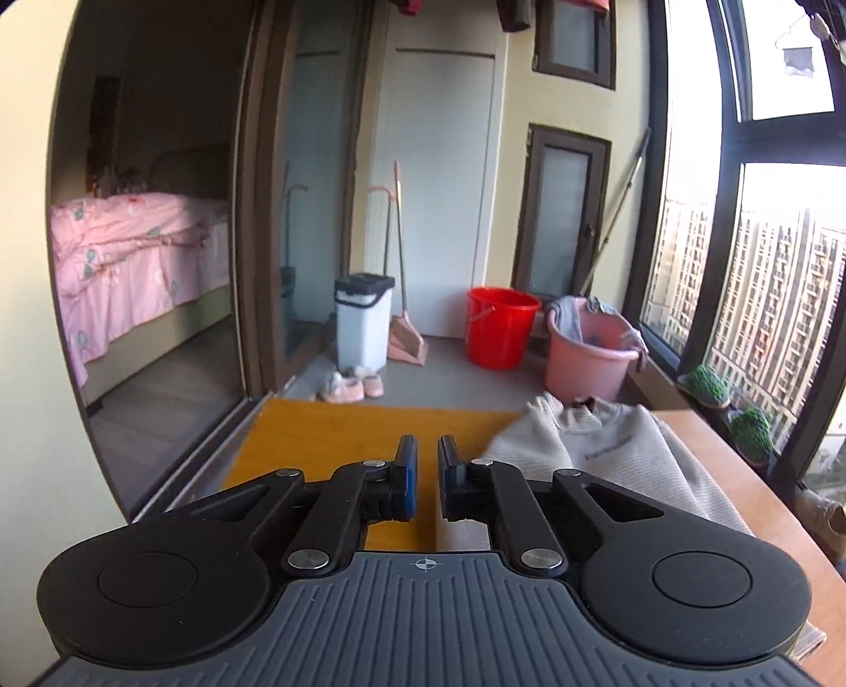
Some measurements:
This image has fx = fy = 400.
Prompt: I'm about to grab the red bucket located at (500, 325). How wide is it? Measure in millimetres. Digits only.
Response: 300

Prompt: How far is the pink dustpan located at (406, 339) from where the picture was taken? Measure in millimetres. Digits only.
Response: 1816

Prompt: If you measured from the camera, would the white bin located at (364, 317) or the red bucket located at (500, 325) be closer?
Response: white bin

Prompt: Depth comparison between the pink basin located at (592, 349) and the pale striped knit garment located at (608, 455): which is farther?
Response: pink basin

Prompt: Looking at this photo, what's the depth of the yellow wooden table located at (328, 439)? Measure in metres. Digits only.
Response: 0.388

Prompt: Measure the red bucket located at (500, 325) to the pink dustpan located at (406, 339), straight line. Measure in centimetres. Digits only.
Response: 43.2

